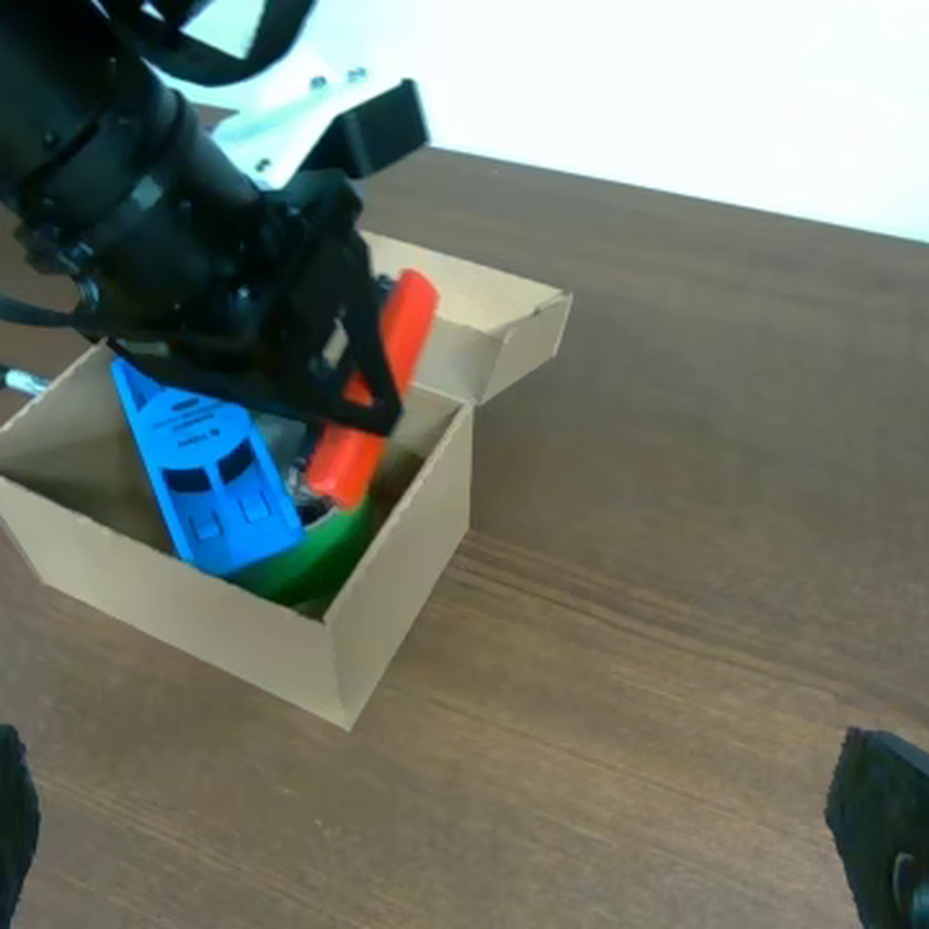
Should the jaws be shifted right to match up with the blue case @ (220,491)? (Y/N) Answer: N
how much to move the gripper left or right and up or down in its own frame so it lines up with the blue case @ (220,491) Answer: 0.100 metres to the left, 0.097 metres down
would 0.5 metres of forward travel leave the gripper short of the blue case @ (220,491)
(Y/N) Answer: N
